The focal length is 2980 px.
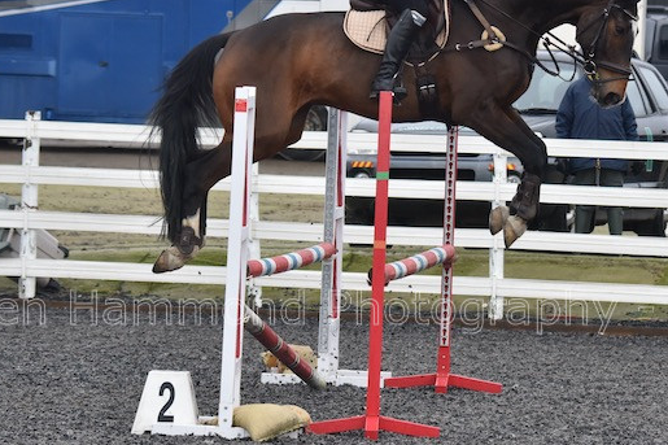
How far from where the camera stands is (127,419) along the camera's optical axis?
1440 cm

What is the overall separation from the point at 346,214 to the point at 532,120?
1.92m

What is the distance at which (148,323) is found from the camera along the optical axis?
20.4m

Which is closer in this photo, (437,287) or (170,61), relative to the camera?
(437,287)

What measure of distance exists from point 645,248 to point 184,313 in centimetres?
330

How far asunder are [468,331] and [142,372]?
13.7 ft

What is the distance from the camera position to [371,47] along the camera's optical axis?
1625cm

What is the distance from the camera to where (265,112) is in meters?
16.6

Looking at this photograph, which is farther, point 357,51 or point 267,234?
point 267,234

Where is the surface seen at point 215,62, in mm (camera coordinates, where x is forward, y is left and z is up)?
(17087, 677, 915)

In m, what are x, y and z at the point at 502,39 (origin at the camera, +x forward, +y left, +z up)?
(16.27, -0.92, 1.00)

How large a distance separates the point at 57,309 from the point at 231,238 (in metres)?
7.45

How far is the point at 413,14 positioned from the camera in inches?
625

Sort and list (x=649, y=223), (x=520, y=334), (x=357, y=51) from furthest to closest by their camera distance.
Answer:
(x=649, y=223) → (x=520, y=334) → (x=357, y=51)

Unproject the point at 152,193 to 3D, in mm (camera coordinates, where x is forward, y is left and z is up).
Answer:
(32087, 1953, 307)

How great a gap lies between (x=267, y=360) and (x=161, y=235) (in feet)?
4.58

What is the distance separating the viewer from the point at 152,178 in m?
20.5

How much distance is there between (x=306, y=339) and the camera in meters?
19.5

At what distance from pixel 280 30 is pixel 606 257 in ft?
20.9

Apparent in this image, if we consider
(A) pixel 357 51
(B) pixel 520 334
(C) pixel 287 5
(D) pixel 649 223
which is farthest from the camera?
(C) pixel 287 5

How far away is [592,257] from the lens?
22.5 metres

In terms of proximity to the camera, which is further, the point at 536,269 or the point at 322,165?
the point at 322,165

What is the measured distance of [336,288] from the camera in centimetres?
1622
